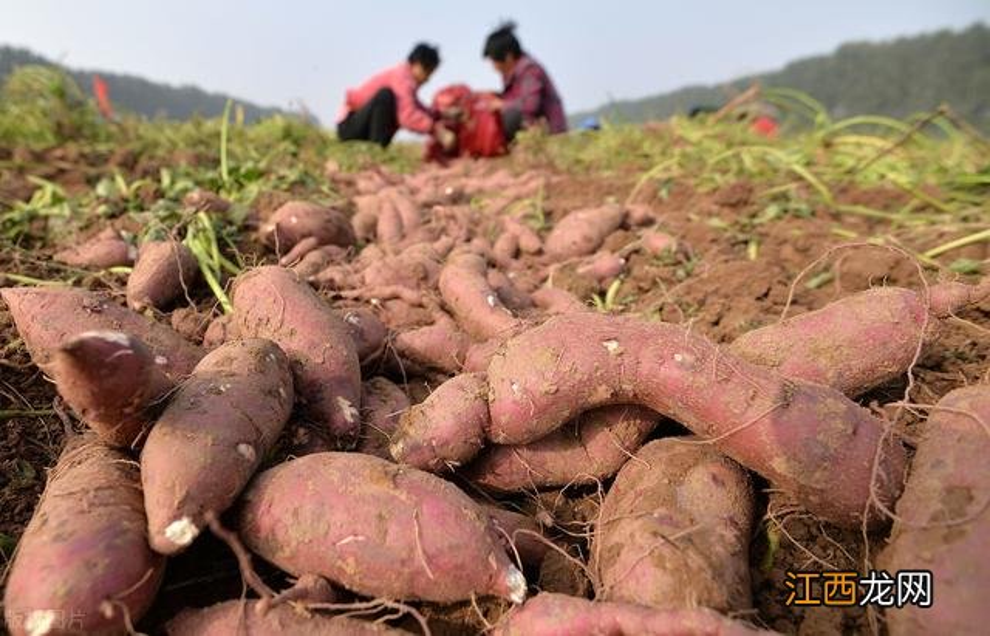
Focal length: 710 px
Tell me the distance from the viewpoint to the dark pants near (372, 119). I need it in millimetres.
4801 mm.
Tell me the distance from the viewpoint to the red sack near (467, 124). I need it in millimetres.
4627 mm.
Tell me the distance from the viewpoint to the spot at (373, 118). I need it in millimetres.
4783 mm.
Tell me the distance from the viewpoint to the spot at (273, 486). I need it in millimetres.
1517 mm.
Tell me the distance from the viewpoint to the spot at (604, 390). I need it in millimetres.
1616 mm.
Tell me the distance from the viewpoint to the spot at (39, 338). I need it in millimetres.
1708 mm.
